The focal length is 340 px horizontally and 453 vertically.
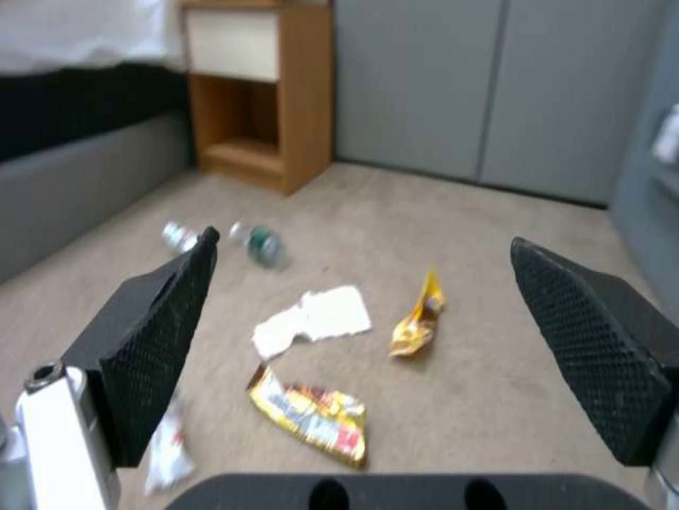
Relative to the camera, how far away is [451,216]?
3.404ft

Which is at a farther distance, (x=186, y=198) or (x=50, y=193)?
(x=186, y=198)

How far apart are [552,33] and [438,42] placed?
32.6cm

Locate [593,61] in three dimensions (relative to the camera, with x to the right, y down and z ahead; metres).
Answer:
(0.733, -0.424, 0.992)

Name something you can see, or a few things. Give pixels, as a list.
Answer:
- nightstand [261, 92]

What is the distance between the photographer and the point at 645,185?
2.802 ft

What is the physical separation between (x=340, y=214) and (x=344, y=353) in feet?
1.508

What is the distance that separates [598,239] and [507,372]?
596 mm

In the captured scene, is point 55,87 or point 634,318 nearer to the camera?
point 634,318

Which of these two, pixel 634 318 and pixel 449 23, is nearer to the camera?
pixel 634 318

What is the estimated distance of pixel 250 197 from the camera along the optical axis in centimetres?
109.6

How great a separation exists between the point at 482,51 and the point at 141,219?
108.9 cm

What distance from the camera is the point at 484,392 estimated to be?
0.555 meters

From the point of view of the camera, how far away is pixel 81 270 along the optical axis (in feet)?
2.556

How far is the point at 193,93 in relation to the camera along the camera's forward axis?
1130mm

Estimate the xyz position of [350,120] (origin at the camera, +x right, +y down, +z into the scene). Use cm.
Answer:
(3.6, -38.0, 129.3)

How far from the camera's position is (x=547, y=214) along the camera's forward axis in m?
1.064

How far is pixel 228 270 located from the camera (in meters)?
0.795
